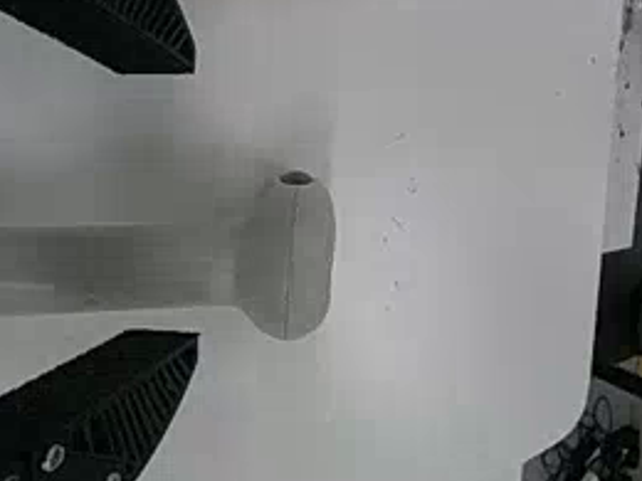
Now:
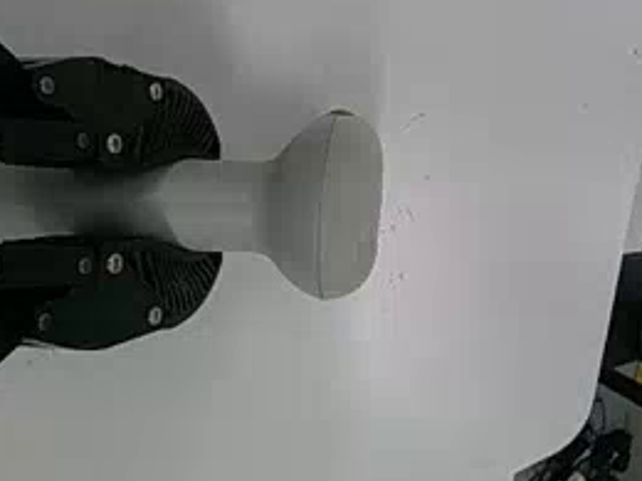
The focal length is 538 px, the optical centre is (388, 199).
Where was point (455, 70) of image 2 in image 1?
[429, 91]
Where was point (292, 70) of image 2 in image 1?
[283, 104]
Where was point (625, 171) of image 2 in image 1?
[596, 169]
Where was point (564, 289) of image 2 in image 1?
[549, 284]
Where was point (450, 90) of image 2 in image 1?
[426, 109]
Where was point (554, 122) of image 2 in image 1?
[524, 130]
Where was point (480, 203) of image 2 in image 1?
[463, 210]
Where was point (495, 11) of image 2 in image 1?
[460, 35]
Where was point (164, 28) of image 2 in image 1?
[169, 77]
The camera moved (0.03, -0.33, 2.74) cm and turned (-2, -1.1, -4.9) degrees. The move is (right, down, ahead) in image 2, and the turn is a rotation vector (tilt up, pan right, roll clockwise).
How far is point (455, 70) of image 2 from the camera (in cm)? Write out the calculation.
Match in image 1: (429, 91)
Lens distortion: small
Without the rotation = (429, 91) rotated by (2, 1.1, 4.9) degrees = (450, 76)
Parallax in y = 76 - 70 = 6 px, too small to triangulate
Depth ~ 28.7 cm
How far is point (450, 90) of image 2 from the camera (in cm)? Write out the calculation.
Match in image 1: (426, 109)
Lens distortion: small
Without the rotation = (426, 109) rotated by (2, 1.1, 4.9) degrees = (445, 93)
Parallax in x = 445 - 450 = -5 px, too small to triangulate
Depth ~ 28.8 cm
